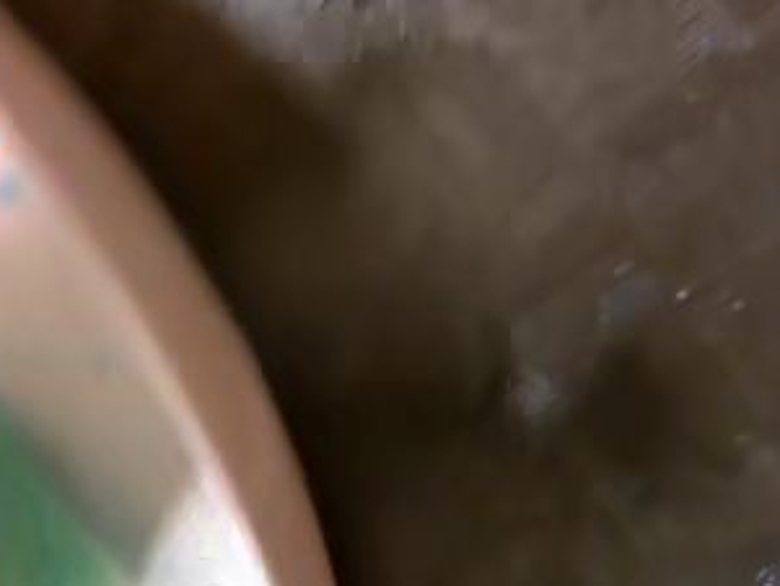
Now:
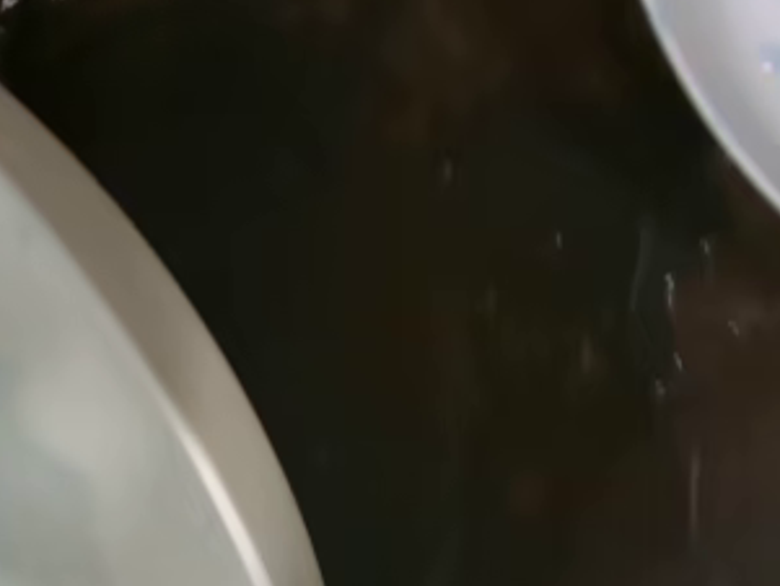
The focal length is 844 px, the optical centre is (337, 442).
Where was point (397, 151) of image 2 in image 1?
out of view
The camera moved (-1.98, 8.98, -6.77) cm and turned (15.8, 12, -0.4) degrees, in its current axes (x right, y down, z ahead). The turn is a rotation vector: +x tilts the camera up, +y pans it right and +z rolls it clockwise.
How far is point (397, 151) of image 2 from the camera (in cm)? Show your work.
In image 1: out of view, so can't triangulate
Depth ~ 14.6 cm
